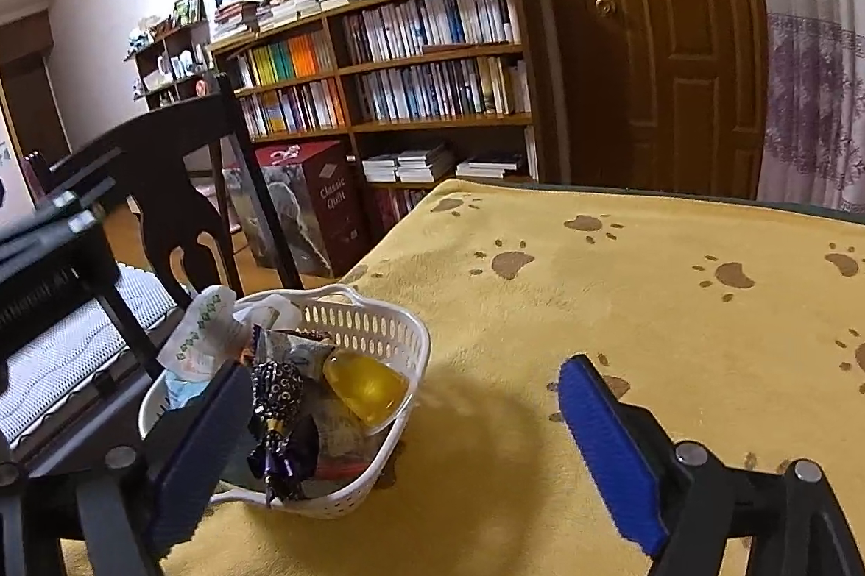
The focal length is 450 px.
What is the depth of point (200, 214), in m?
0.73
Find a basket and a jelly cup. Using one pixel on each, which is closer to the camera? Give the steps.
Basket: pixel (366, 322), depth ≈ 32.0 cm
Jelly cup: pixel (366, 381), depth ≈ 24.1 cm
Comparison: 24.1 < 32.0
Answer: jelly cup
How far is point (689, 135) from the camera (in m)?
1.42
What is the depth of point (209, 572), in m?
0.20
